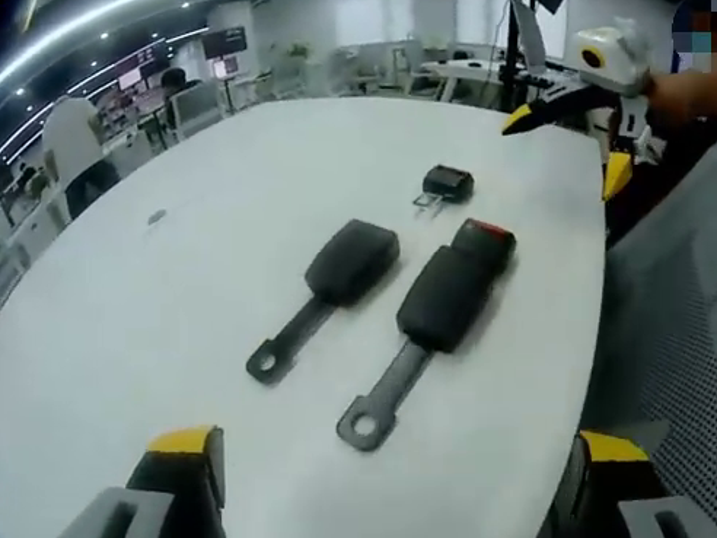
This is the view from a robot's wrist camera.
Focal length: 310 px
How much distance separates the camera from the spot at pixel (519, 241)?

26.7 cm

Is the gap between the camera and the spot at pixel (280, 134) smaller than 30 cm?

no

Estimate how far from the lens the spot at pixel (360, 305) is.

23.3 cm

